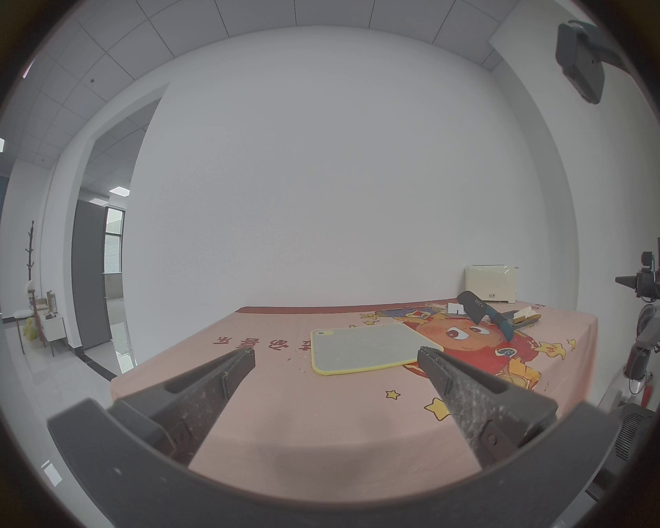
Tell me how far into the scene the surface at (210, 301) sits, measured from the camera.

70.4 cm.

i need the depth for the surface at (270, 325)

The depth is 49.1 cm.

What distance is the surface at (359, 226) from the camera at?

The depth is 74.1 cm.

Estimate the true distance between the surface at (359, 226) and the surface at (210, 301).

Close to 73.9 cm.

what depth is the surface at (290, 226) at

It's 72.9 cm away.

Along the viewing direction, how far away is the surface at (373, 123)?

Somewhere near 74.4 cm.

